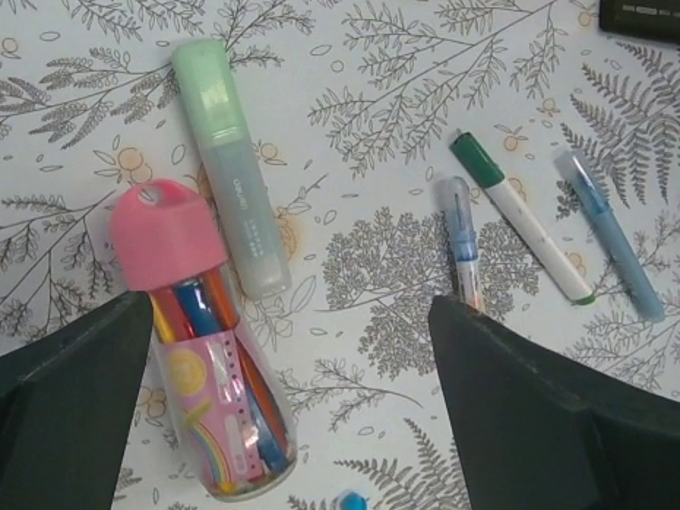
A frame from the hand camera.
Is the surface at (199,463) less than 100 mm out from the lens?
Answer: No
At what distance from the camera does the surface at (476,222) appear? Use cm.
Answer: 31.6 cm.
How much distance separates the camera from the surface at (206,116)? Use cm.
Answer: It's roughly 24.1 cm from the lens.
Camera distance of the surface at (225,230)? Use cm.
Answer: It's roughly 25.5 cm from the lens.
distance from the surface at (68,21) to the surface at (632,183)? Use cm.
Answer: I get 32.0 cm.
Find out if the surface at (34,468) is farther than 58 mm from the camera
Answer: Yes
